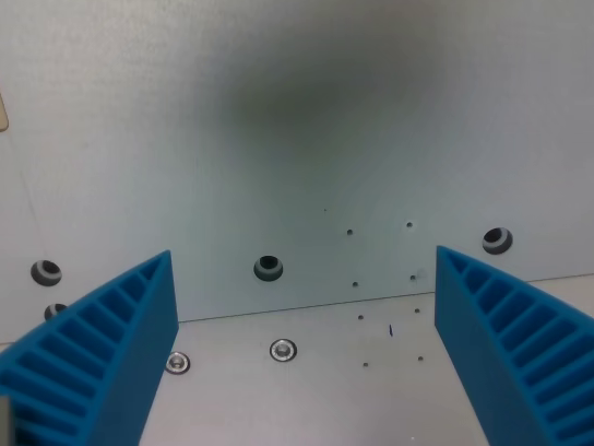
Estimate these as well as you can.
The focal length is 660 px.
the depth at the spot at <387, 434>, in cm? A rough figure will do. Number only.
47

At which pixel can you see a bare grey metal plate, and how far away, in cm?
<273, 112>, 37 cm

